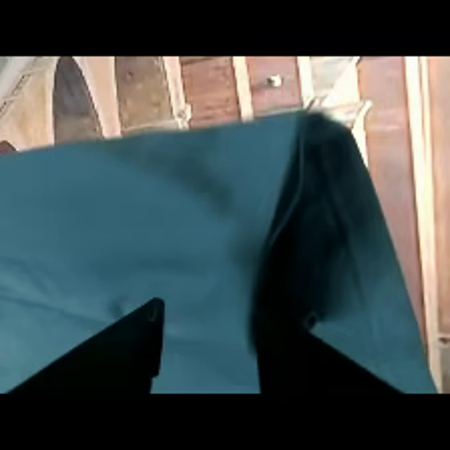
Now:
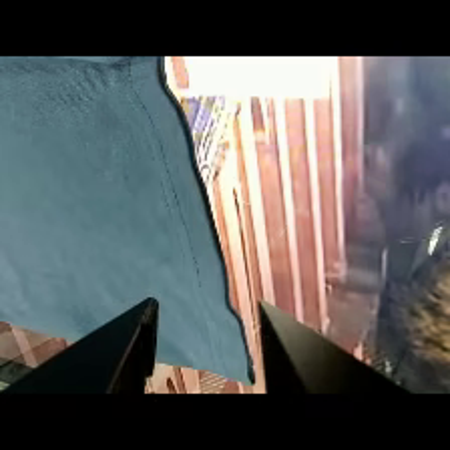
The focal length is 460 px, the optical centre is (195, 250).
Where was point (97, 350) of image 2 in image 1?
on the gripper
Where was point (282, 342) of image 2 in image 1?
on the gripper
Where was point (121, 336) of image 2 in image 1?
on the gripper
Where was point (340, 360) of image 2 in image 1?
on the gripper
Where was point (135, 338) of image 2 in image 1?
on the gripper
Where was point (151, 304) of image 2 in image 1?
on the gripper
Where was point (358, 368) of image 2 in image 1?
on the gripper
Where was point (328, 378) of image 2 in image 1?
on the gripper
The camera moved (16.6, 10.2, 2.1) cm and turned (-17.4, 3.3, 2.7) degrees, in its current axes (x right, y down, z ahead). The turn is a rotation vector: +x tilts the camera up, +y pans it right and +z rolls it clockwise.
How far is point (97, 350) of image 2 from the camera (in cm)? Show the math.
In image 1: it moves with the camera, so can't triangulate
Depth by eye ≈ 11.9 cm
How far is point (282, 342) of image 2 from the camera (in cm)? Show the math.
In image 1: it moves with the camera, so can't triangulate
Depth by eye ≈ 12.9 cm
